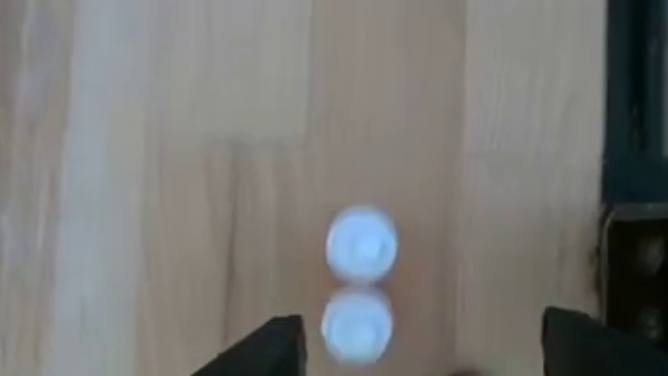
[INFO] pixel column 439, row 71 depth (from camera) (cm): 19.2
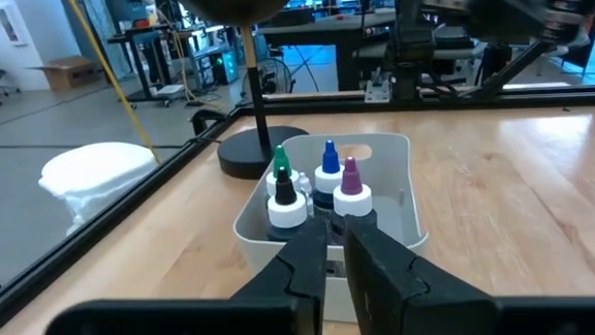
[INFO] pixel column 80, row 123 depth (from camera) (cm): 389.9
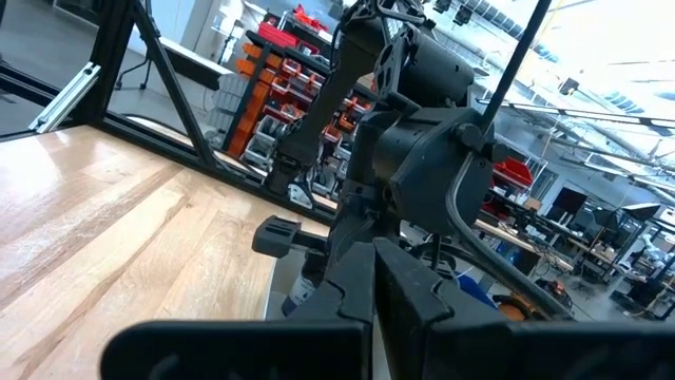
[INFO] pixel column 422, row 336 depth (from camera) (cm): 6.1
